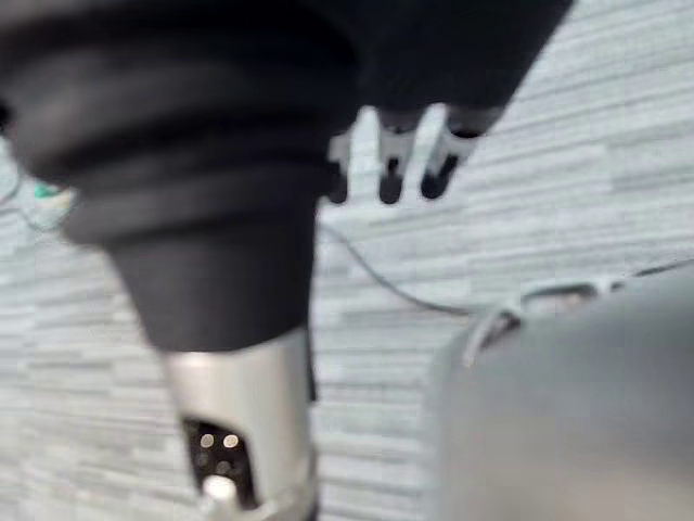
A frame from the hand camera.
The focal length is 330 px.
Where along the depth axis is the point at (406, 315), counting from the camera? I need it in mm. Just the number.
616
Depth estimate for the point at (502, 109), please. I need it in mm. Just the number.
102
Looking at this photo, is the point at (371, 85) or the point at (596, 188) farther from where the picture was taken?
point at (596, 188)
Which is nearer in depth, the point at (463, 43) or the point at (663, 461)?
point at (463, 43)
